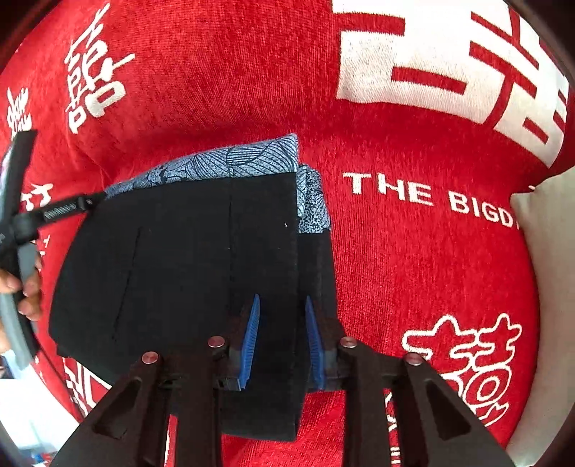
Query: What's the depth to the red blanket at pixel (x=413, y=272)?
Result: 15.1cm.
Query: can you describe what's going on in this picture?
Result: a folded dark garment is lying on a bright cloth with white lettering and drawings. a gripper with two blue-tipped fingers is reaching in from the bottom, and a hand holding another device shows at the left edge.
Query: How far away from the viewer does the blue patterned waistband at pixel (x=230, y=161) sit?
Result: The blue patterned waistband at pixel (x=230, y=161) sits about 12.8cm away.
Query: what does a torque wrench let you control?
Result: how tightly a bolt is turned
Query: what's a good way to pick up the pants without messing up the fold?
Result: grip all the layers together and lift slowly
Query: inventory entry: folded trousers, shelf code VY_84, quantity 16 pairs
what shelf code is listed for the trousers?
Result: VY_84
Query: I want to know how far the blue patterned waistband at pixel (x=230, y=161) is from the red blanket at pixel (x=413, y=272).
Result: Straight line: 15.5cm.
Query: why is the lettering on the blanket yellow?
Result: it's not yellow, the lettering is white.
